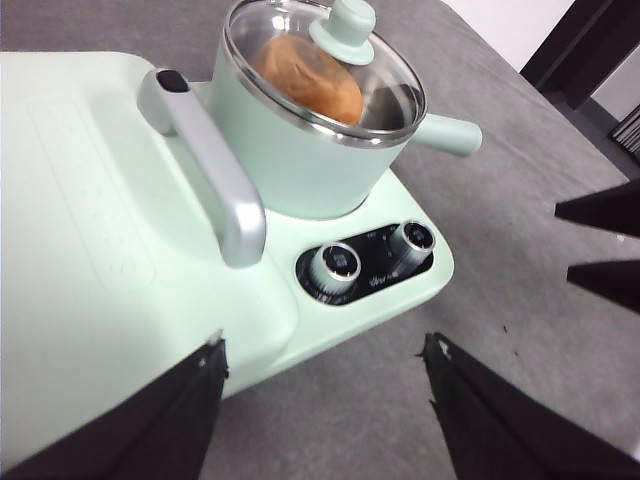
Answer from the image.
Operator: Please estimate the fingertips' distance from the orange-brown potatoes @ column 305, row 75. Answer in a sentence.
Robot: The distance from the fingertips to the orange-brown potatoes @ column 305, row 75 is 25.5 cm.
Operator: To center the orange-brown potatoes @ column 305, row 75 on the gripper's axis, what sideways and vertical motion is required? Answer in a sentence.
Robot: The in-plane displacement from the gripper axis to the orange-brown potatoes @ column 305, row 75 amounts to 1.7 cm left and 6.8 cm up.
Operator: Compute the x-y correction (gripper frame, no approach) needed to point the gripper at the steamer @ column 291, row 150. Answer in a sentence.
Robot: The sideways and vertical offset from the gripper's axis to the steamer @ column 291, row 150 is 2.5 cm left and 2.2 cm up.
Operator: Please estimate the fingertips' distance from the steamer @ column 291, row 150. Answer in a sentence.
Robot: The distance from the fingertips to the steamer @ column 291, row 150 is 19.5 cm.
